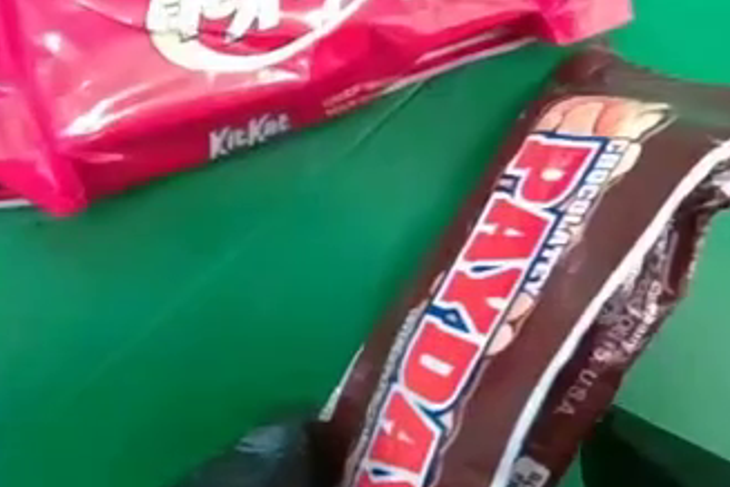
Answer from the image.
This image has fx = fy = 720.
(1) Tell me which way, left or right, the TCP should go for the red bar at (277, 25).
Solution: It's left for the red bar at (277, 25).
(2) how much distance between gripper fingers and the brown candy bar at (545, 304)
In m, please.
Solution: My estimate: 0.035 m.
